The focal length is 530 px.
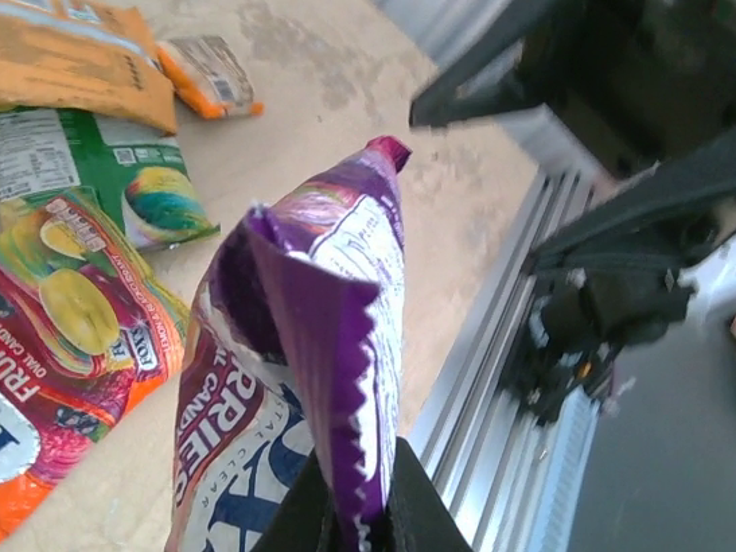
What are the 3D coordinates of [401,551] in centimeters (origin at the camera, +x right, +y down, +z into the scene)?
(0.4, 3.1, 5.9)

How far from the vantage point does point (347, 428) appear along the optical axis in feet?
0.217

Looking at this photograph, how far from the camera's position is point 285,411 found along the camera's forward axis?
0.342 ft

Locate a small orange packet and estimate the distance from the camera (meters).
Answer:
[207, 77], 0.430 meters

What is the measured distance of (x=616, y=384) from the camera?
1.926 ft

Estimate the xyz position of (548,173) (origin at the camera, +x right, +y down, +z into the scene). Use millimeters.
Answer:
(250, -142, 733)

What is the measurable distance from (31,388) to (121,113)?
184mm

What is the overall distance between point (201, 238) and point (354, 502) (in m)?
0.340

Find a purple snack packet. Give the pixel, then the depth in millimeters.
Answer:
(319, 313), 65 millimeters

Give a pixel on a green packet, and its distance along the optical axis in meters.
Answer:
(92, 178), 0.338 meters

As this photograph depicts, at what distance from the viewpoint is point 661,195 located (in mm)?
150

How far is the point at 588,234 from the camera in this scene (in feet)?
0.511

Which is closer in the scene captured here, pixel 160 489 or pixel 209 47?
pixel 160 489

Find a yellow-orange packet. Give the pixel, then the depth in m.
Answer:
[35,50], 0.315 m

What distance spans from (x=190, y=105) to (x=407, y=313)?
0.834ft

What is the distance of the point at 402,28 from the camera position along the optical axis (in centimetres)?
74.4

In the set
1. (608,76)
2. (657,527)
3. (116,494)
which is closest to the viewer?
(608,76)

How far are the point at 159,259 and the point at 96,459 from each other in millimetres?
139

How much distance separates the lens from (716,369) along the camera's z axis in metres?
0.726

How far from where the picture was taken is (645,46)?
0.182m

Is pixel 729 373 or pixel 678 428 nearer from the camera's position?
pixel 678 428
